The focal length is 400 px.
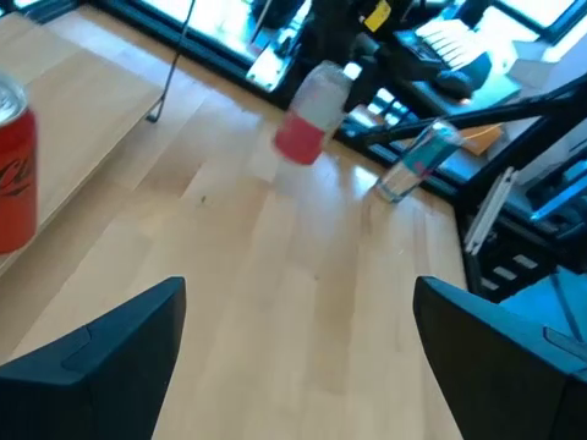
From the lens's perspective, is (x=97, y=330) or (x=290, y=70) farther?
(x=290, y=70)

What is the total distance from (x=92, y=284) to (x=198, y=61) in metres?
0.440

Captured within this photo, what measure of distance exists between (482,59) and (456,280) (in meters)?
0.862

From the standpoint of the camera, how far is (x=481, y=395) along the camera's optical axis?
0.266 ft

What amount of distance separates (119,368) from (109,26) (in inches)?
26.19

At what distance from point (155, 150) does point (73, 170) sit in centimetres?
13.7

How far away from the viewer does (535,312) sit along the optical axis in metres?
2.278

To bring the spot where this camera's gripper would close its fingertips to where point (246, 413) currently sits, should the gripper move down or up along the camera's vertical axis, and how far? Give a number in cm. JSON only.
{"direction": "down", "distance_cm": 14.4}

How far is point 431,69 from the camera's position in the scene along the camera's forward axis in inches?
15.83

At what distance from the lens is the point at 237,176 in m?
0.513

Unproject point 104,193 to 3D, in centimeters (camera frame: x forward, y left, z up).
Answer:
(39.7, 19.7, 2.8)

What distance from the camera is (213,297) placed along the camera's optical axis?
15.12 inches

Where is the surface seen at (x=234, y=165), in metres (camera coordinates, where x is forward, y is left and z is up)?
(0.523, 0.080, 0.072)

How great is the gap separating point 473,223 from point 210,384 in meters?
0.532

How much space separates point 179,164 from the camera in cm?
47.6

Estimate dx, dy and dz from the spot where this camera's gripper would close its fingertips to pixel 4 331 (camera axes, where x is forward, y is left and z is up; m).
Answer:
(0.168, 0.219, -0.064)

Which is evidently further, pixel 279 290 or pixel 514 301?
pixel 514 301

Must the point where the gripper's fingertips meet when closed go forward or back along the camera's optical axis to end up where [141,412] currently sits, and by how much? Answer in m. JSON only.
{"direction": "back", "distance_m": 0.034}

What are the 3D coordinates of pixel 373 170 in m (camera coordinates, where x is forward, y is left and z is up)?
(0.683, -0.133, 0.083)

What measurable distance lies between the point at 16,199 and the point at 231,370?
221 mm

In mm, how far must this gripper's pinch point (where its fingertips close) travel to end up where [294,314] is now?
319

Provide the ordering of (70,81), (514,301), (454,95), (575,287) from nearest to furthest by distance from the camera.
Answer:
(70,81) → (454,95) → (514,301) → (575,287)

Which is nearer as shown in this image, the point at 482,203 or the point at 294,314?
the point at 294,314

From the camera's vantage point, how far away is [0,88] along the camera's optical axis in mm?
205

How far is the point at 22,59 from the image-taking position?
399 mm

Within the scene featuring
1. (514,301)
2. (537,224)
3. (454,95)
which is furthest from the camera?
(514,301)

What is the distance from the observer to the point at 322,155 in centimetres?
63.9
